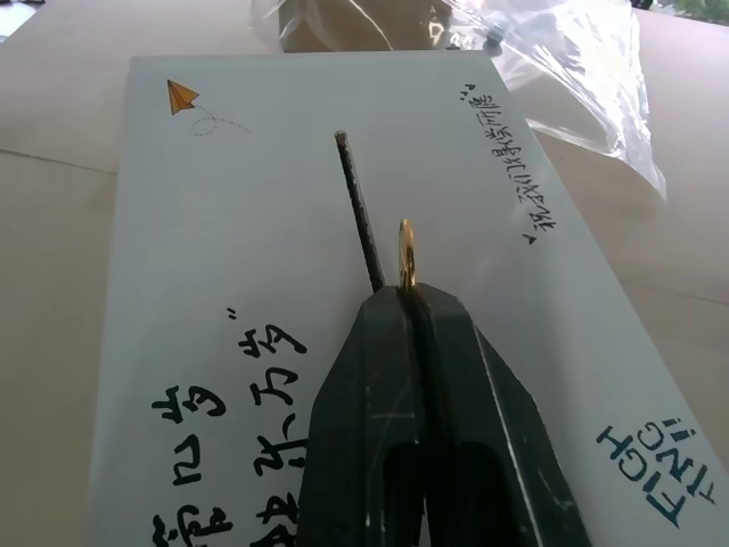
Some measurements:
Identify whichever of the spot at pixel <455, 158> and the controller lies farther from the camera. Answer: Not in this picture.
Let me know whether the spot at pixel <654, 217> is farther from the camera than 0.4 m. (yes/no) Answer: No.
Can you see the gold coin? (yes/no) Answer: Yes.
